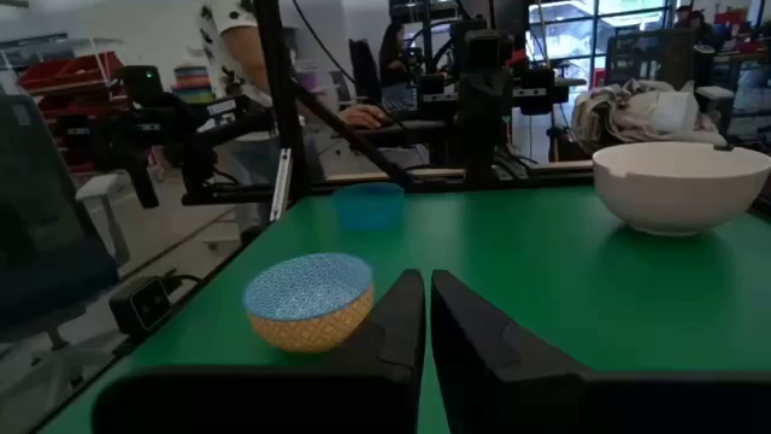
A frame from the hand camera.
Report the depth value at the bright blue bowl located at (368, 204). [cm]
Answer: 61.3 cm
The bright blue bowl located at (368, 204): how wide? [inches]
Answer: 4.4 in
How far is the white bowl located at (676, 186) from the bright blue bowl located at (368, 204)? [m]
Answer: 0.395 m
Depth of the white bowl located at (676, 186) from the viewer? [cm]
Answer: 42.3 cm
